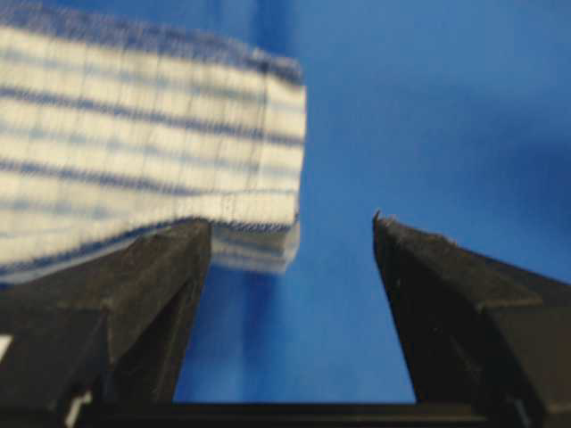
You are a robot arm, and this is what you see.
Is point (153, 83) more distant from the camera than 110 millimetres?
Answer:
yep
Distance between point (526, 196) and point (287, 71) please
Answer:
Straight line: 12.3 centimetres.
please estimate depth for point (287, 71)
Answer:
24.1 centimetres, roughly.
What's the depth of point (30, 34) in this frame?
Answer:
Roughly 21.8 centimetres from the viewpoint.
